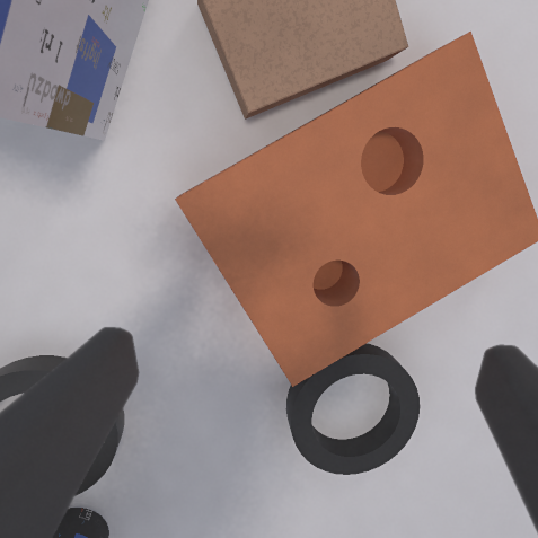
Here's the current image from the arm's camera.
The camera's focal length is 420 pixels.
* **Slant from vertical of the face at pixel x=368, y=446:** 1°
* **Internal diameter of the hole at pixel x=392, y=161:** 1.7 inches
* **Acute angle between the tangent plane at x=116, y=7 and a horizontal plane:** 90°
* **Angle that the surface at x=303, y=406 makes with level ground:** 0°
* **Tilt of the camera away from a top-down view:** 15°
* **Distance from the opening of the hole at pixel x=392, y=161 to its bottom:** 1.3 inches
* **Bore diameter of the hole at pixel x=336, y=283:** 1.3 inches
